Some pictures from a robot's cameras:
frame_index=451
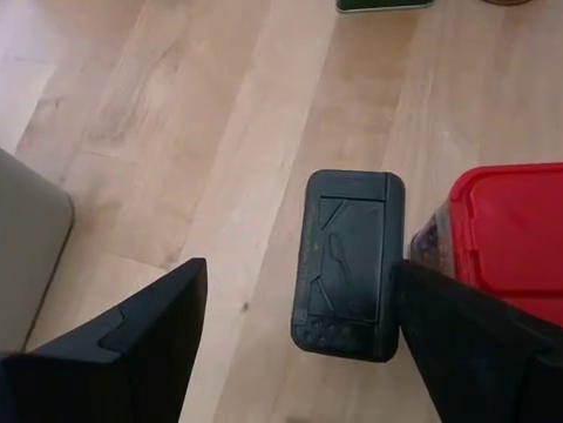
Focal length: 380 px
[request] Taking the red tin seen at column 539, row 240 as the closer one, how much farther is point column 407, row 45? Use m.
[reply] Roughly 0.119 meters
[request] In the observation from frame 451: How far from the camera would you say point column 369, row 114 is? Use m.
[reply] Roughly 0.218 meters
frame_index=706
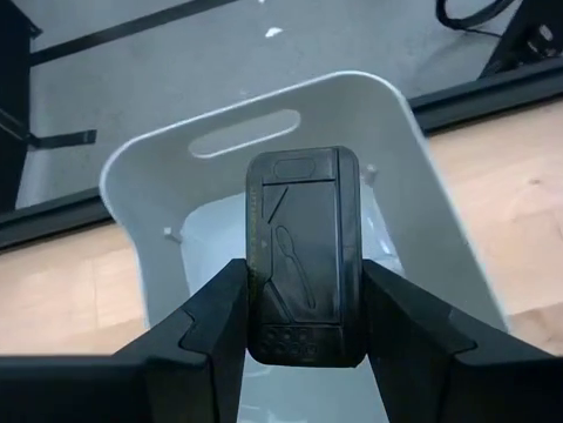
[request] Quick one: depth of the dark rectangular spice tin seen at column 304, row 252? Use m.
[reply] Roughly 0.097 meters
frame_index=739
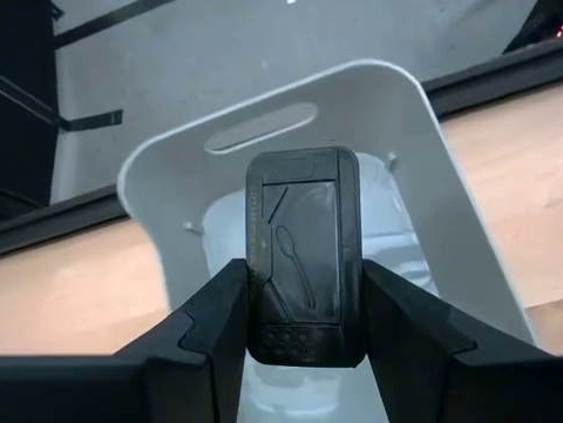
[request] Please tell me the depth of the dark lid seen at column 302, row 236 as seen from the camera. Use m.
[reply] Roughly 0.098 meters
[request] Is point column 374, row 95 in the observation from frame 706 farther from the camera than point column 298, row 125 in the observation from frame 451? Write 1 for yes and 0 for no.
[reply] 0
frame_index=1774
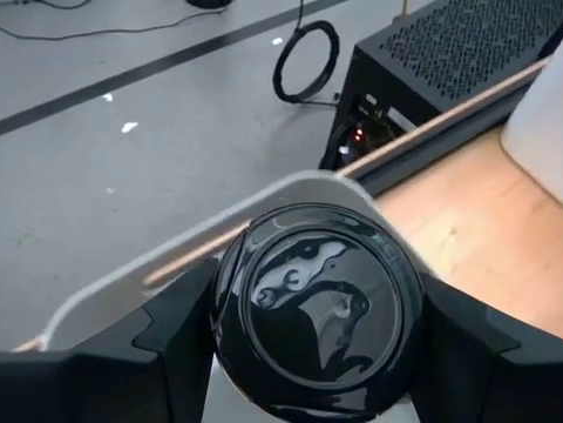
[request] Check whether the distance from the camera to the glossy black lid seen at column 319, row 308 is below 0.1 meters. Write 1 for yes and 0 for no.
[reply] 1
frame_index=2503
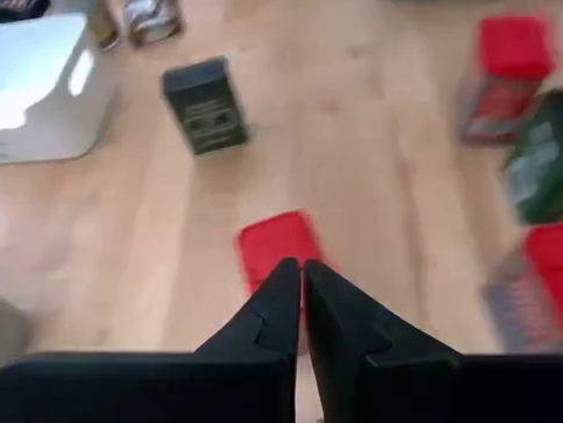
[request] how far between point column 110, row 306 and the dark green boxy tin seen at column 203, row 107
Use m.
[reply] Roughly 0.183 meters
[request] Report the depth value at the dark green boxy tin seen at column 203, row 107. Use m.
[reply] Roughly 0.325 meters
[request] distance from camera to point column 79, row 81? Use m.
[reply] Roughly 0.374 meters
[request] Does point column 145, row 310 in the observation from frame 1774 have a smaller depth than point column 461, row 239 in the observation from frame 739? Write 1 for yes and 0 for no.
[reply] 1
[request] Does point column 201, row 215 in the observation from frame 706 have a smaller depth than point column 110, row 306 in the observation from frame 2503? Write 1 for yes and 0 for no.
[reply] 1
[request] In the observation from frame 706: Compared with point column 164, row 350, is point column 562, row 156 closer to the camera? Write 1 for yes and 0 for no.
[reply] 0
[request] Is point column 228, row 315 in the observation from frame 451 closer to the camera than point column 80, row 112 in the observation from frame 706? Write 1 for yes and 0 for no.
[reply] 1
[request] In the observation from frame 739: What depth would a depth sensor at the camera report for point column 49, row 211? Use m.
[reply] Roughly 0.246 meters
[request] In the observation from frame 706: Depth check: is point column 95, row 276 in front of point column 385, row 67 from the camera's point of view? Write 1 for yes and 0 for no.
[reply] 1
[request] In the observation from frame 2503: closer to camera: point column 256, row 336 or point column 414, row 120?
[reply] Point column 256, row 336
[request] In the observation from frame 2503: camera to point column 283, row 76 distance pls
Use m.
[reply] Roughly 0.418 meters
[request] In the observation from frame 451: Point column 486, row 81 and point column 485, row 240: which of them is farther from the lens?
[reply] Point column 486, row 81
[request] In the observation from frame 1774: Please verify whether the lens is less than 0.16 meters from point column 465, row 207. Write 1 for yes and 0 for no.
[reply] 0
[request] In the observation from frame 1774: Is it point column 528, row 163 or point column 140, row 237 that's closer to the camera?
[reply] Point column 528, row 163
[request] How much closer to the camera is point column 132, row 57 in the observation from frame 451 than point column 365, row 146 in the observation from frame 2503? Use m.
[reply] 0.096 meters
